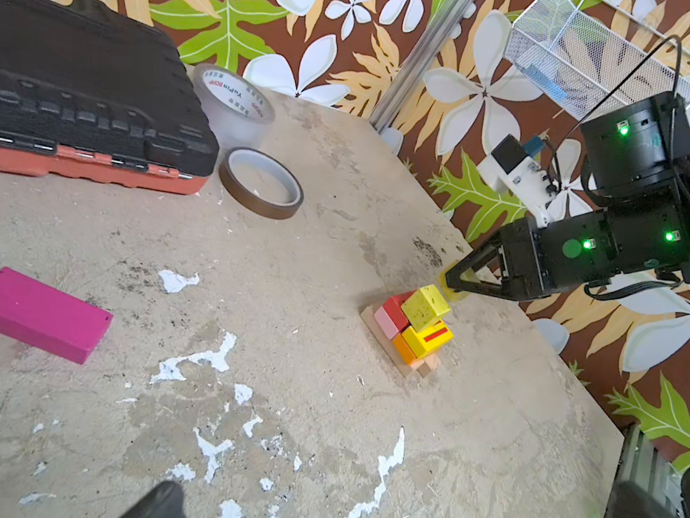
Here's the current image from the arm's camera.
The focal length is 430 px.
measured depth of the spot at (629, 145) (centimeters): 30
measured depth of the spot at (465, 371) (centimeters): 48
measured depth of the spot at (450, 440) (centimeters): 40
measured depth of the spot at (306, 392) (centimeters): 34
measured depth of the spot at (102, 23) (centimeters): 41
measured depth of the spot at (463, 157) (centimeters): 84
